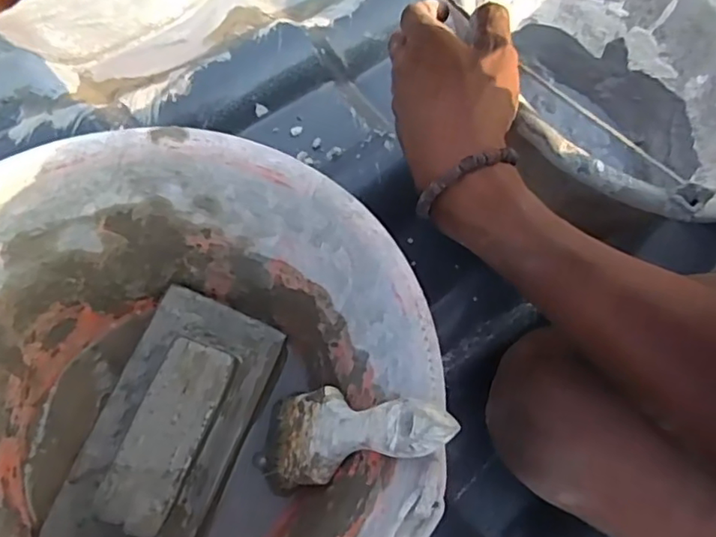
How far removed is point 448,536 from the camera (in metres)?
0.41

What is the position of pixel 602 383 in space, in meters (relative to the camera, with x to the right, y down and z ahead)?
(0.145, 0.068, 0.347)

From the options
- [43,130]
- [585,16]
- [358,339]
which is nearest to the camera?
[358,339]

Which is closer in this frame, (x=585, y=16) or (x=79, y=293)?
(x=79, y=293)

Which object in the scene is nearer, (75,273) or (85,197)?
(85,197)

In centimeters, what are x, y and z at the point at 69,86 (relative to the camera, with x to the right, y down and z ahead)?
(-24.8, -15.6, 49.5)

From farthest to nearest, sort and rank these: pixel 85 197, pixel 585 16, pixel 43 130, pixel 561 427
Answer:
pixel 585 16 > pixel 43 130 > pixel 561 427 > pixel 85 197

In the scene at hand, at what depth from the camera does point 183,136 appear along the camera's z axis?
27.7cm

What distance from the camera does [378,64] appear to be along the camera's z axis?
61.1 cm

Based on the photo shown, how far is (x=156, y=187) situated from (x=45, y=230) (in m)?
0.06

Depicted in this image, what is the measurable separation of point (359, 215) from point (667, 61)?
1.256 feet

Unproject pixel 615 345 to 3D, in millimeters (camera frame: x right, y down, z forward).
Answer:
(139, 41, 316)

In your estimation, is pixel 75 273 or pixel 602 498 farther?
pixel 602 498

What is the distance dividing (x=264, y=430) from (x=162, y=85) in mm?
316

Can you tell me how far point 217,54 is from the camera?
527 millimetres

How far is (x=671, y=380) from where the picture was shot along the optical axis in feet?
1.03

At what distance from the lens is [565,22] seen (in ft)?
1.72

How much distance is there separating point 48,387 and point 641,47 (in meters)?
0.54

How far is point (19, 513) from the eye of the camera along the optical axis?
12.41 inches

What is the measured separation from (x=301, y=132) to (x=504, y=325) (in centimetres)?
25.1

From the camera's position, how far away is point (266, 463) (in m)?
0.35

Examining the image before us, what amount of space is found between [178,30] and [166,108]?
11.2cm

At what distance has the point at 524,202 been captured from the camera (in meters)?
0.30
